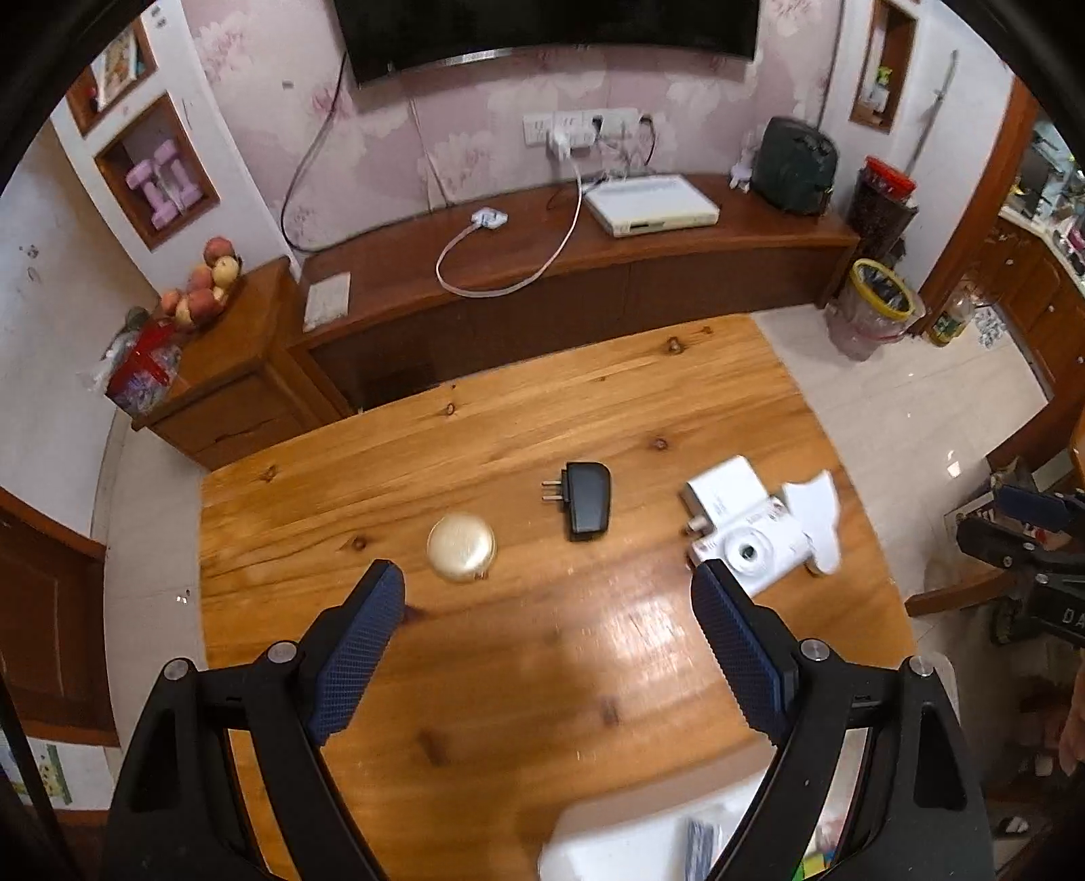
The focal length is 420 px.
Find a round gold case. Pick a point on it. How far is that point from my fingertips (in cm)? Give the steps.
Where the fingertips would meet: pixel (543, 562), depth ≈ 13.1 cm
Round gold case: pixel (461, 547), depth ≈ 28.9 cm
Ahead = object depth − fingertip depth = 28.9 − 13.1 = 15.8 cm
Right of the fingertips ≈ -5.9 cm
Down from the fingertips ≈ 3.2 cm
Total distance = √(ahead² + right² + down²) = √(15.8² + (-5.9)² + 3.2²) = 17.2 cm
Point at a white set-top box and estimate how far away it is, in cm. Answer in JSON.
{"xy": [652, 202], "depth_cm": 87.9}
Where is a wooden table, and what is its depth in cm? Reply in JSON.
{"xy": [515, 650], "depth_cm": 26.8}
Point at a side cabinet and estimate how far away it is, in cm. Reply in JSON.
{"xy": [223, 366], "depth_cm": 65.9}
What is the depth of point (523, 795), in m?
0.22
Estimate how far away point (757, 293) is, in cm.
109.8
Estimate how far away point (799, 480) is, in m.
0.31
